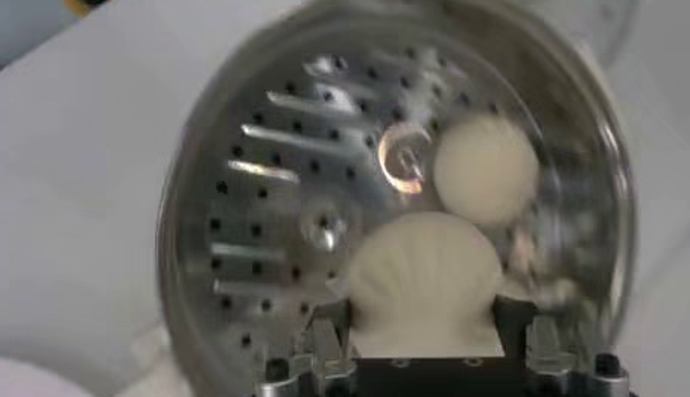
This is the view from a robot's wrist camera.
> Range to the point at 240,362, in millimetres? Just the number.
321
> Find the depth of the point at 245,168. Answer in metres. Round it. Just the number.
0.32
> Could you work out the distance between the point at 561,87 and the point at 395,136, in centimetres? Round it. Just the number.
12
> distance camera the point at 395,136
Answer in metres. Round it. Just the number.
0.34
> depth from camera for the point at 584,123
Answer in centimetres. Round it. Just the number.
32
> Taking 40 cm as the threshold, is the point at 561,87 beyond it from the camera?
no
